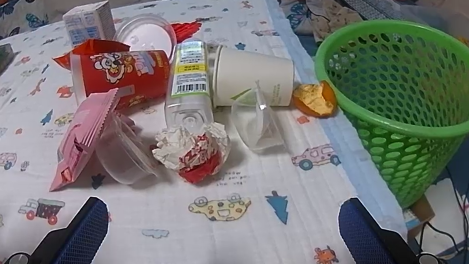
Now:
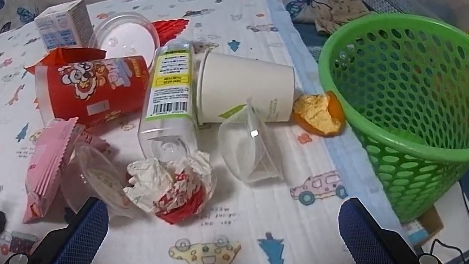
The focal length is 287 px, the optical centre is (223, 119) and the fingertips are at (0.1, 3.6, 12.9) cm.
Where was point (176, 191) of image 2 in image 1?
[199, 148]
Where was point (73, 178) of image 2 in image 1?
[105, 146]
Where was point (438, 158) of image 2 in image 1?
[421, 134]
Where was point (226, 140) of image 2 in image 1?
[237, 119]
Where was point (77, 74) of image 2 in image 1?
[107, 61]
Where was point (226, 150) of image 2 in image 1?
[238, 126]
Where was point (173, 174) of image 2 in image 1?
[196, 137]
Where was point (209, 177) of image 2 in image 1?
[225, 140]
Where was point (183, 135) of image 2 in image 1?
[202, 110]
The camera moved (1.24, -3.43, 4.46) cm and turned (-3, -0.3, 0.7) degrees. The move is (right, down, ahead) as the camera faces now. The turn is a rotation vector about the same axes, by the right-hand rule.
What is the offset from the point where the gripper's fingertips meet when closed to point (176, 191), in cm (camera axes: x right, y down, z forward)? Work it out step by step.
In image 1: (199, 148)
Lens distortion: small
With the camera's turn undone = (199, 148) rotated by (3, 0.3, -0.7) degrees = (201, 133)
Parallax in y = 133 - 191 = -58 px
Pixels from centre = 133 - 119 = 14 px
Depth = (focal length × move down - pixels from centre × move ahead) / parallax = (287 × (-3.43) - 14 × 4.46) / (-58) = (-984.41 - 62.44) / (-58) = -1046.85 / (-58) = 18.0 cm
Right of the camera ≈ -3.0 cm
Down from the camera ≈ 4.7 cm
Offset = (right, down, depth) - fingertips = (-3.0, 4.7, 18.0) - (0.1, 3.6, 12.9) = (-3.1, 1.1, 5.1) cm
Between the fingers? no
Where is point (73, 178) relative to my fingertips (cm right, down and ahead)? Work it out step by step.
In image 1: (105, 146)
Lens distortion: too large to triangulate
Depth by eye ≈ 17.5 cm
Right of the camera ≈ -10.3 cm
Down from the camera ≈ 4.0 cm
Offset = (right, down, depth) - fingertips = (-10.3, 4.0, 17.5) - (0.1, 3.6, 12.9) = (-10.4, 0.4, 4.6) cm
Between the fingers? no
